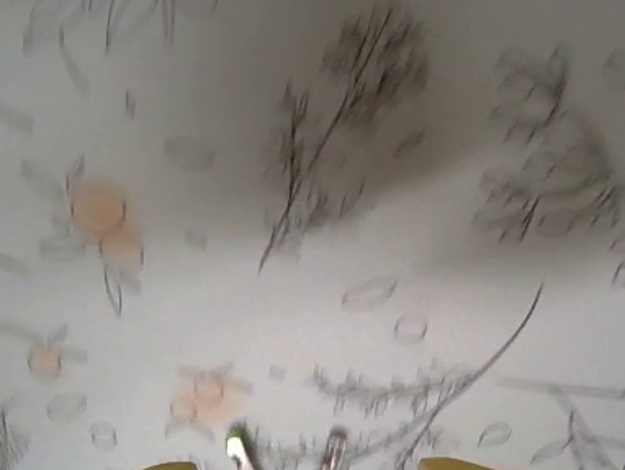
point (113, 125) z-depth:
13 centimeters
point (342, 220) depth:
13 centimeters
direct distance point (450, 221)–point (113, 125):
7 centimeters
